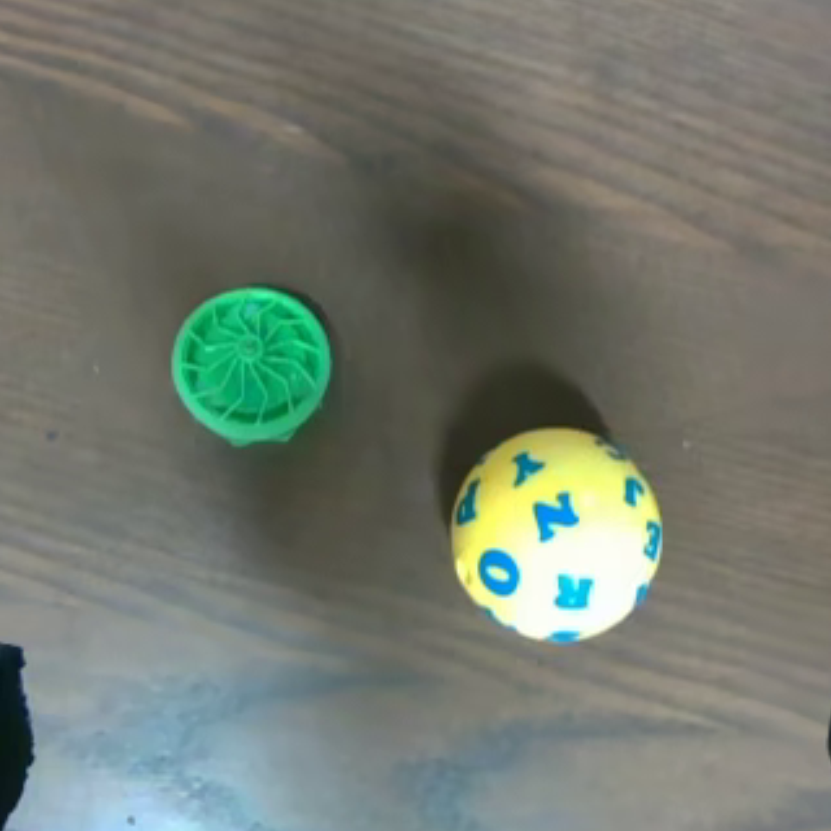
> Based on this wrist cam shot, is the ball left of where the TCP is now?
Nope
> Q: how far are the fingertips from the green toy in inches? Roughly is fine.
8
> With 8 inches more along my pointing direction, would I still be short of the ball?
Nope
